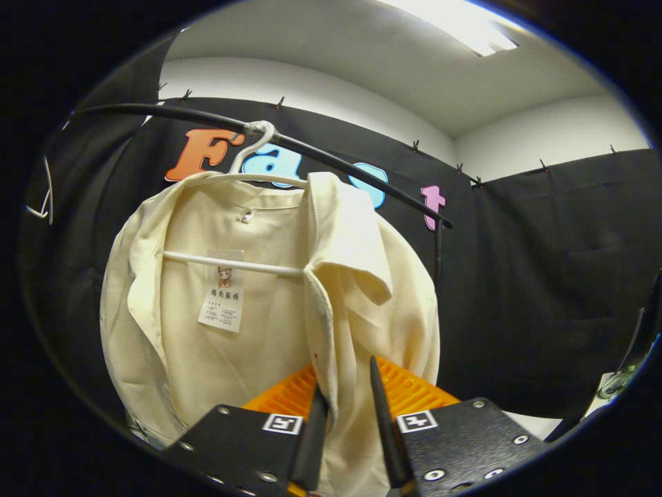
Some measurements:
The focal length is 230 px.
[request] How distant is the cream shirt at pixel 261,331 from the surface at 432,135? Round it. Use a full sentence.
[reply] From the surface at 432,135 to the cream shirt at pixel 261,331 it is 276 cm.
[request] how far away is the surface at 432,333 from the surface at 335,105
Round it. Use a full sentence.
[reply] The straight-line distance between the surface at 335,105 and the surface at 432,333 is 222 cm.
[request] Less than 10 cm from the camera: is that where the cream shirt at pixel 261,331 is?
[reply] no
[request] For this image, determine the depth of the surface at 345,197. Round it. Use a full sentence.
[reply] Relative to the camera, the surface at 345,197 sits at a depth of 17 cm.
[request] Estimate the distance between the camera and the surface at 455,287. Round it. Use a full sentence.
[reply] The range from the camera to the surface at 455,287 is 107 cm.
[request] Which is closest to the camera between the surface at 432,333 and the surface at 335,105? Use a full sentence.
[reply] Between the surface at 432,333 and the surface at 335,105, the one that comes first in depth is the surface at 432,333.
